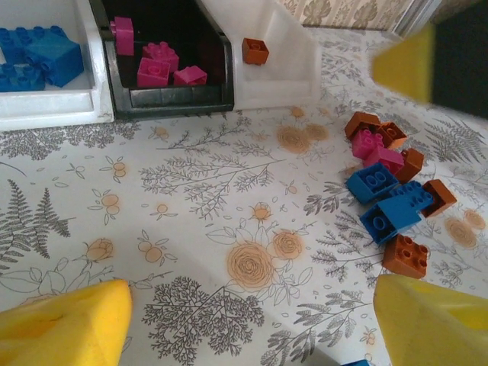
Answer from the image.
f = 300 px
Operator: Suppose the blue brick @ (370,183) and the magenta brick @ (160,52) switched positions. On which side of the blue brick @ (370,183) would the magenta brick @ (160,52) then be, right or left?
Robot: right
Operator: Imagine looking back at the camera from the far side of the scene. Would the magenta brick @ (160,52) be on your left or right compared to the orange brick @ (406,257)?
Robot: right
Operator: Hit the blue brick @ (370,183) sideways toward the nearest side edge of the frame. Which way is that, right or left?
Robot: right
